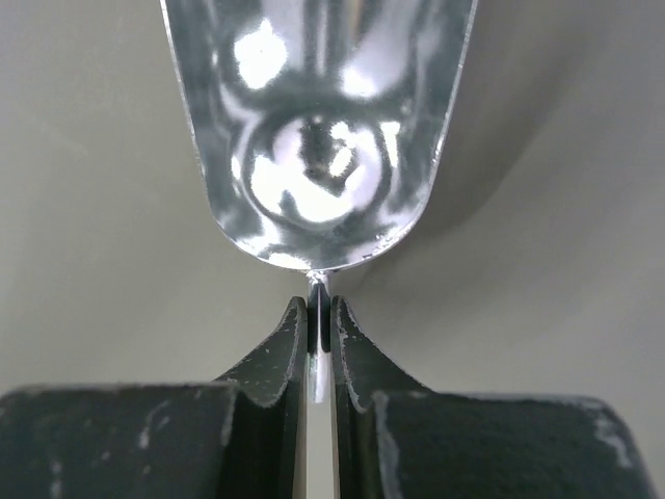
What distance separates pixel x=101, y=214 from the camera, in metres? Maybe 0.159 metres.
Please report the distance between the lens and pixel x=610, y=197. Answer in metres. 0.133 metres, roughly.
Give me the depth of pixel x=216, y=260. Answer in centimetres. Looks like 16.0 centimetres.
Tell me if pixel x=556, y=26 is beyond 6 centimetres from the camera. yes
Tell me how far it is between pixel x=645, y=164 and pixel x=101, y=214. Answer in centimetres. They're about 19.4 centimetres apart.
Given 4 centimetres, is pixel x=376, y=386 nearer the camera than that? no
